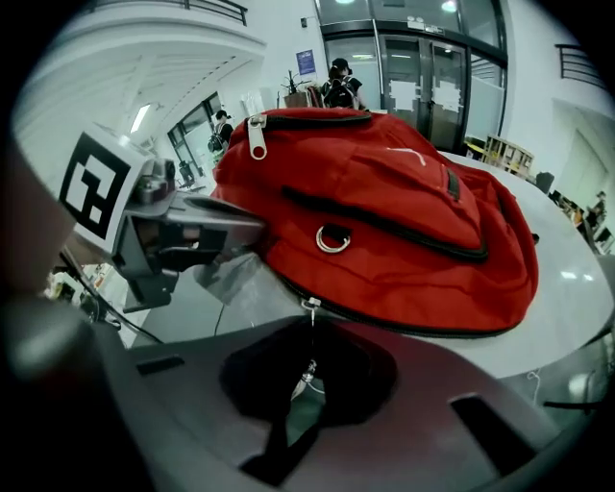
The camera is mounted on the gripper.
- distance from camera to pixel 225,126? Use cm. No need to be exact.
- Its depth is about 186 centimeters.
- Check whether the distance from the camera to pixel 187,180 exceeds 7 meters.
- No.
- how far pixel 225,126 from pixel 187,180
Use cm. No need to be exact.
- ~328 centimeters
